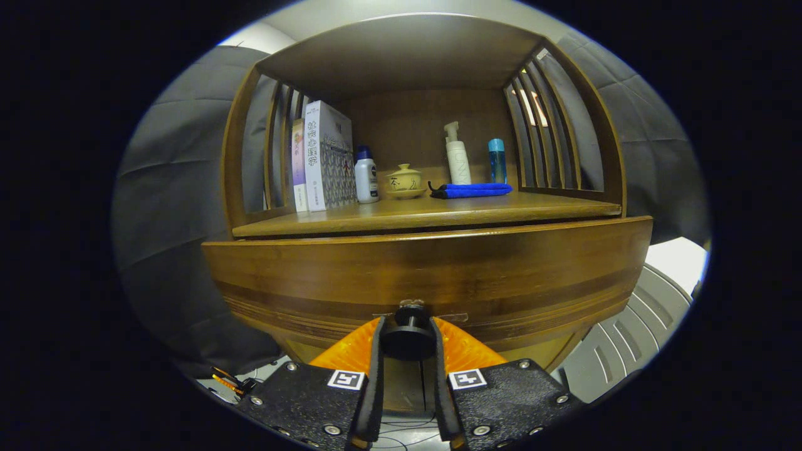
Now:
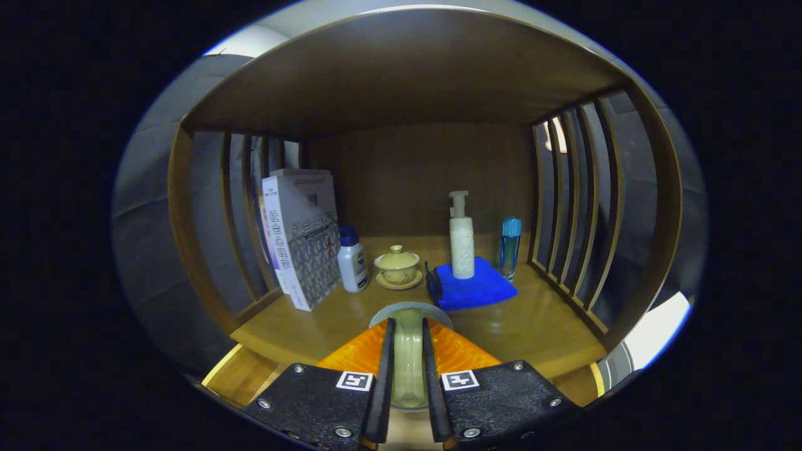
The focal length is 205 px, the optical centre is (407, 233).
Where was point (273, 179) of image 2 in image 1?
[316, 102]
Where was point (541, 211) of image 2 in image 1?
[521, 146]
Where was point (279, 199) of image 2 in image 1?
[319, 113]
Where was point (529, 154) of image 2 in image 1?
[504, 108]
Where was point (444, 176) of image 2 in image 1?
[439, 122]
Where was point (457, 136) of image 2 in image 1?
[447, 97]
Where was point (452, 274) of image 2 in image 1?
[452, 183]
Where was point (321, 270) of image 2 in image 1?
[339, 181]
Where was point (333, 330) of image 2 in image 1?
[347, 209]
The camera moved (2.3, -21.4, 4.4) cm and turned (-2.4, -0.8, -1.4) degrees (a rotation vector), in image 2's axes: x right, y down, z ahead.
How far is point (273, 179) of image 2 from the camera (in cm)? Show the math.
Same point in image 1: (316, 102)
Lens distortion: too large to triangulate
Depth by eye ≈ 22.7 cm
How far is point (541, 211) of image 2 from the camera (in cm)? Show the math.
Same point in image 1: (521, 146)
Lens distortion: too large to triangulate
Depth by eye ≈ 36.2 cm
